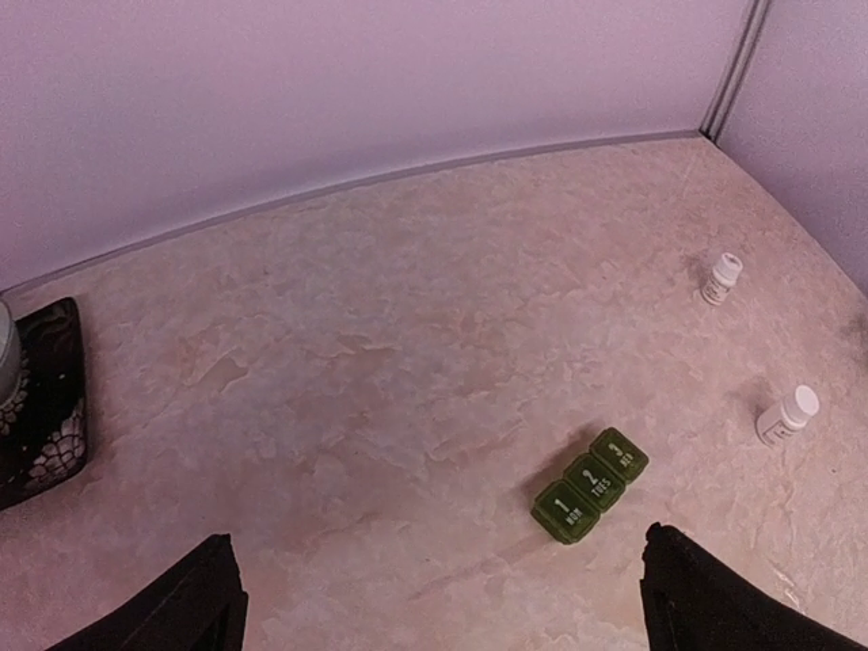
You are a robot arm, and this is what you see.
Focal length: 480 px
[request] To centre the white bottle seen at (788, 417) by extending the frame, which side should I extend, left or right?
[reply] right
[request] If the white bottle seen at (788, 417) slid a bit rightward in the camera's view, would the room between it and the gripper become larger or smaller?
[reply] larger
